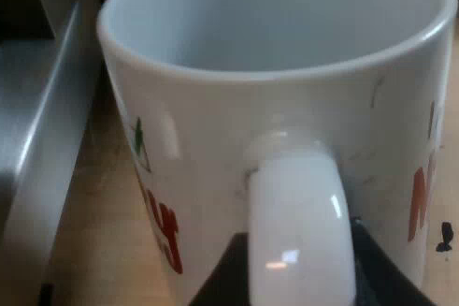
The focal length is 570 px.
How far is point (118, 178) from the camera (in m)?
0.228
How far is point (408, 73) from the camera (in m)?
0.111
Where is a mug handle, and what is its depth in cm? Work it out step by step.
Location: (302, 270)
Edge pixels: (249, 251), (352, 249)
Span in pixels = √((352 - 249)² + (251 - 249)²) = 103 px
True span ≈ 1.6 cm
Depth = focal length · true span / span in pixels = 570 · 1.6 / 103 = 8.9 cm
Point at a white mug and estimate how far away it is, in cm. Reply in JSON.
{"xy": [246, 127], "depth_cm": 10.3}
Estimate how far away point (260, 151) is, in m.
0.104
